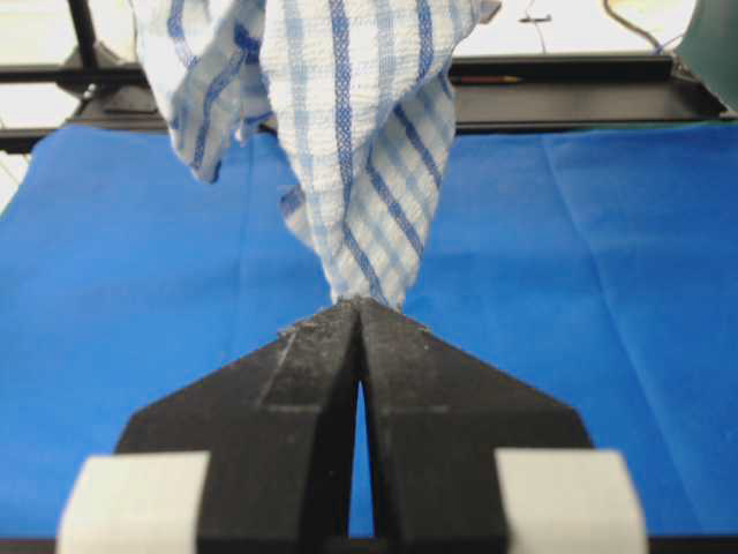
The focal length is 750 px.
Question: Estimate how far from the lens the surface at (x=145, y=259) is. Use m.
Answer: 0.618 metres

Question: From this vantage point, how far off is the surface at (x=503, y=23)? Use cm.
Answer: 110.0 centimetres

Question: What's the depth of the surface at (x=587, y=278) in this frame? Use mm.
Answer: 590 millimetres

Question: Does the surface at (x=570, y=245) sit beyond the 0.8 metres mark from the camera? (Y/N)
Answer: N

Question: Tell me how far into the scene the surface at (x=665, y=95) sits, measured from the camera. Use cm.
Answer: 87.1 centimetres

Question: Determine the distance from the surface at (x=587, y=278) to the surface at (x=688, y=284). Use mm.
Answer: 78 millimetres

